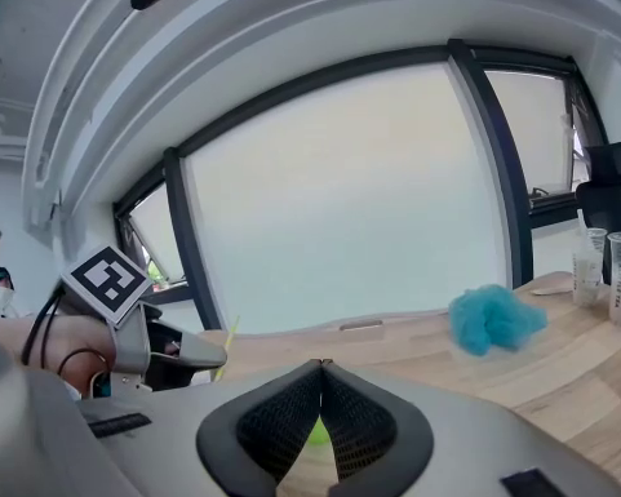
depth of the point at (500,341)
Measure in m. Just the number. 0.225
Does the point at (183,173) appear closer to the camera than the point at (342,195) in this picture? no
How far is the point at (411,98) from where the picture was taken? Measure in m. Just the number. 0.687
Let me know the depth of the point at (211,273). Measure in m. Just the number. 1.079
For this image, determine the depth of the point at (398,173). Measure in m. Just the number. 0.745
